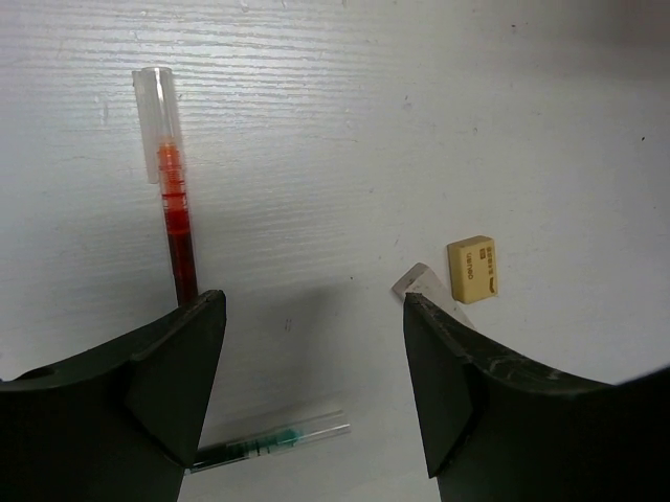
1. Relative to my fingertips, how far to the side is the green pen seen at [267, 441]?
About 2.6 cm left, I think.
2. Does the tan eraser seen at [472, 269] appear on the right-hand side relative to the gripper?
Yes.
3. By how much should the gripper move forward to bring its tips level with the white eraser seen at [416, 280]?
4.1 cm in the pointing direction.
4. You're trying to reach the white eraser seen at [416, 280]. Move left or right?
Right, as far as I can tell.
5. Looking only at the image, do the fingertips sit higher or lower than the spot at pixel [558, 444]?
In the image, the fingertips appear higher than the spot at pixel [558, 444].
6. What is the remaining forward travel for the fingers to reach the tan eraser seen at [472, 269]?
About 5.0 cm.
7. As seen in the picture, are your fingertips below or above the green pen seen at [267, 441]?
The fingertips appear above the green pen seen at [267, 441] in the picture.
